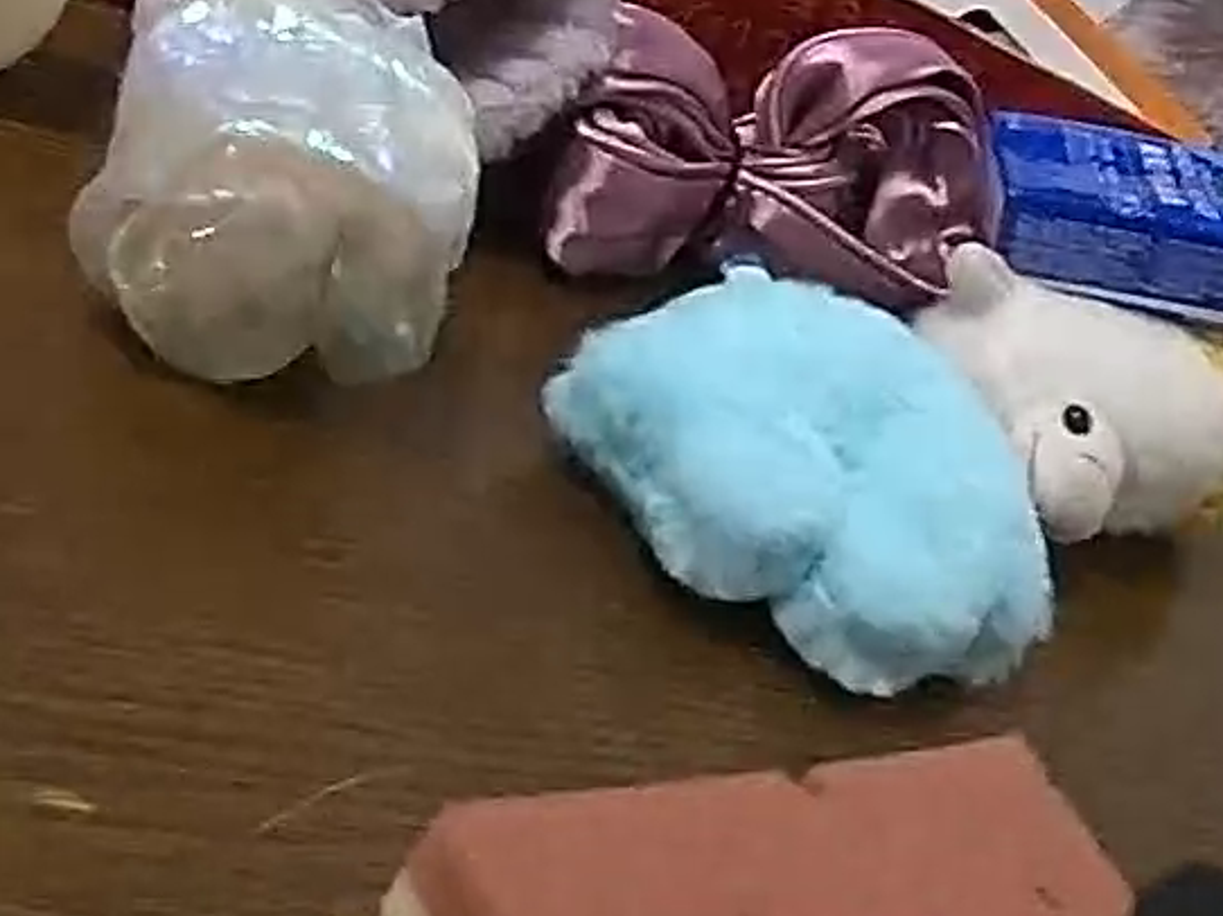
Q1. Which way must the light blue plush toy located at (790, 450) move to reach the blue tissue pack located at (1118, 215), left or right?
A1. right

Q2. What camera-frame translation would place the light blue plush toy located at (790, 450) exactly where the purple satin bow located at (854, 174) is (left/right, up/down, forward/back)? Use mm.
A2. right: 24, up: 72 and forward: 102

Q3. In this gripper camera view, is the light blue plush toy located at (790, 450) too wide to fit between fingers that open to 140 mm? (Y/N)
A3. N

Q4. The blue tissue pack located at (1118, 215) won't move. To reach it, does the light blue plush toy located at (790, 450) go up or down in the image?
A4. up

